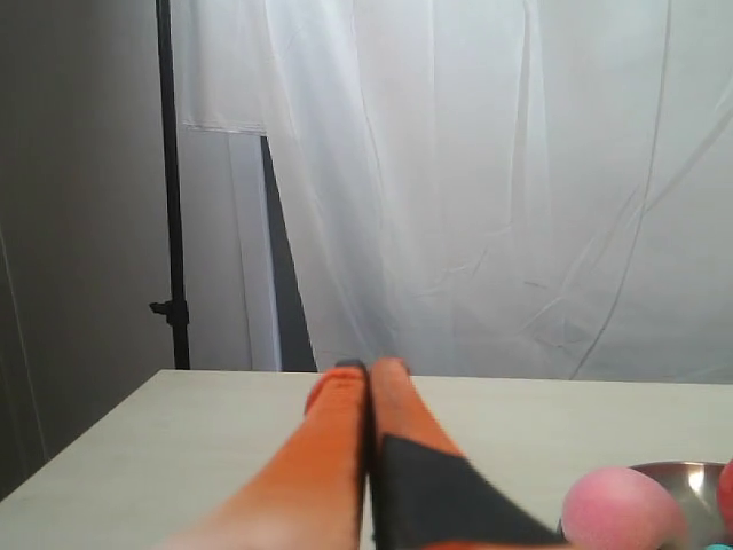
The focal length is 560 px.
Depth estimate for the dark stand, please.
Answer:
The dark stand sits about 82.6 cm away.
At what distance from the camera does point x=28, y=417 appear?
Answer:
About 121.0 cm.
